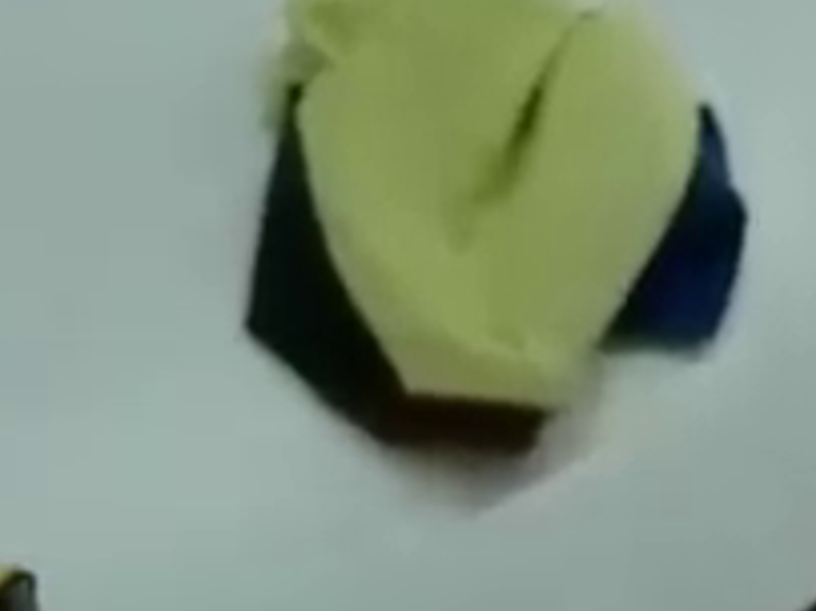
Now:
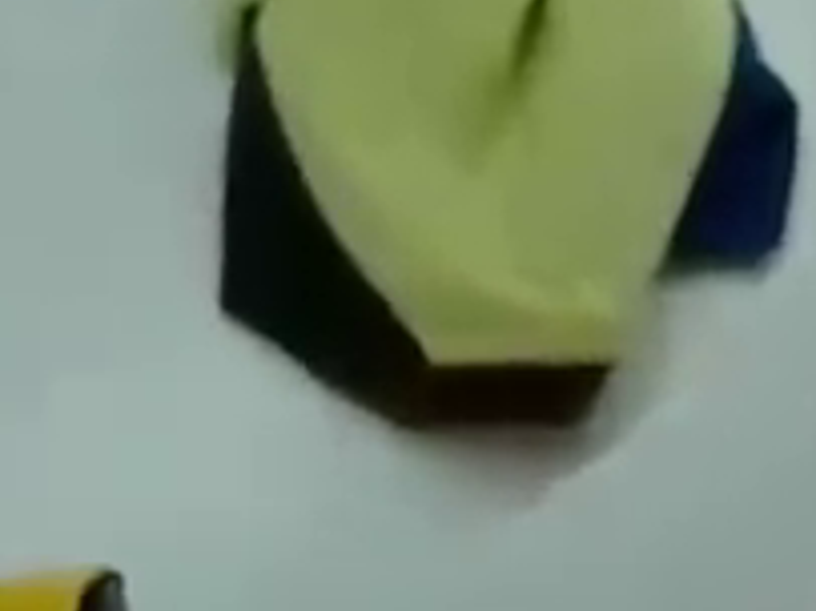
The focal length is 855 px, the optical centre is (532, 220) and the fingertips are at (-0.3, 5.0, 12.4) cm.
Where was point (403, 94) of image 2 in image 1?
[411, 177]
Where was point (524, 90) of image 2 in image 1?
[509, 185]
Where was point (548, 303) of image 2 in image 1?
[507, 357]
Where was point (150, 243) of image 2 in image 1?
[192, 270]
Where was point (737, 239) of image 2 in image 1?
[678, 323]
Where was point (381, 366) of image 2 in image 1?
[369, 391]
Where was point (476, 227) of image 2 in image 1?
[457, 290]
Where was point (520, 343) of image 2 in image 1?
[481, 385]
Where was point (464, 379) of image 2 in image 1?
[433, 408]
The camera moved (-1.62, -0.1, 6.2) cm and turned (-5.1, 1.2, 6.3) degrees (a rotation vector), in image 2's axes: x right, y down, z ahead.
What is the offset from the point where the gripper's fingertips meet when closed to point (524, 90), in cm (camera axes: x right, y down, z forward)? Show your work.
Match in image 1: (509, 185)
Lens distortion: small
Corrected for the turn = (509, 185) rotated by (5.1, -1.2, -6.3) degrees = (483, 112)
Disparity in x = 483 - 524 = -41 px
Pixels from centre = 483 - 532 = -49 px
Depth = (focal length * move right - pixels from centre * move ahead) / disparity = (855 * (-1.62) - (-49) * 6.2) / (-41) = (-1385.1 - (-303.8)) / (-41) = -1081.3 / (-41) = 26.4 cm
Right of the camera = (x - centre x) * depth / focal length = (524 - 532) * 26.4 / 855 = -0.2 cm
Down from the camera = (y - centre y) * depth / focal length = (90 - 220) * 26.4 / 855 = -4.0 cm
From the fingertips = (right, down, depth) - fingertips = (-0.2, -4.0, 26.4) - (-0.3, 5.0, 12.4) = (0.1, -9.0, 14.0) cm
Would the fingertips close on that exact spot? no
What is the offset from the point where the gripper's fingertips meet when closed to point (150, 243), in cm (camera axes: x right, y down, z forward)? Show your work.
Match in image 1: (192, 270)
Lens distortion: too large to triangulate
Depth by eye ~ 26.0 cm
Right of the camera ~ -12.5 cm
Down from the camera ~ 0.7 cm
From the fingertips = (right, down, depth) - fingertips = (-12.5, 0.7, 26.0) - (-0.3, 5.0, 12.4) = (-12.2, -4.3, 13.6) cm
Would the fingertips close on that exact spot? no
